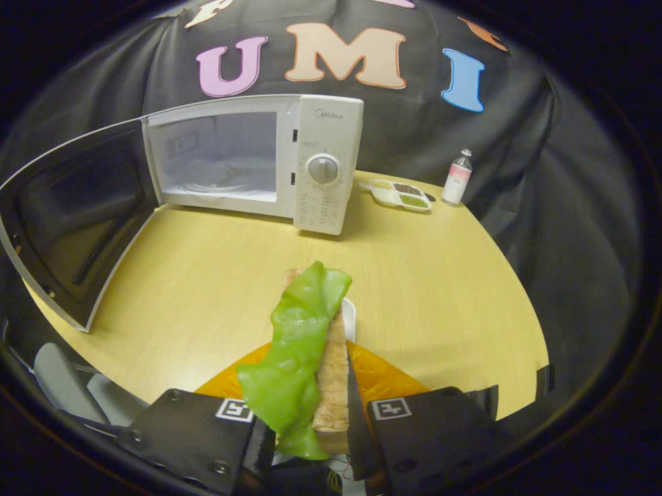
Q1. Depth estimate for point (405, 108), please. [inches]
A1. 19.9

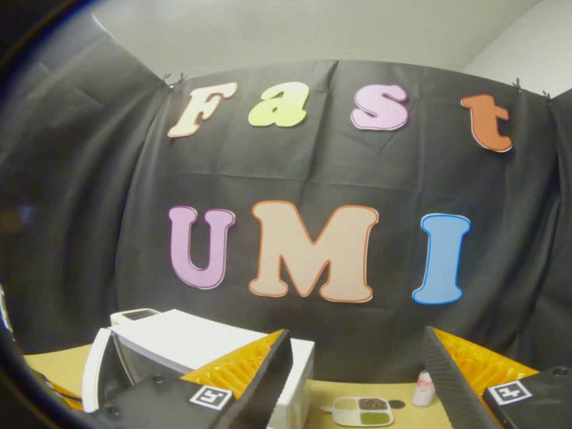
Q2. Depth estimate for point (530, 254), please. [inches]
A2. 19.4

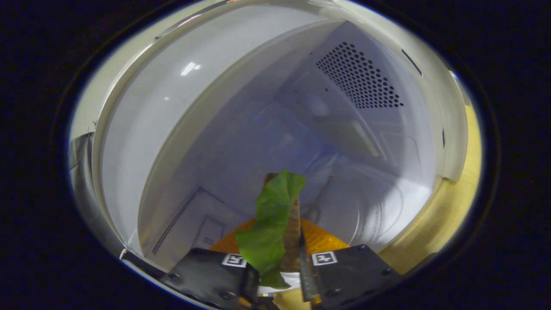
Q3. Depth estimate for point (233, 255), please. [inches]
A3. 2.4

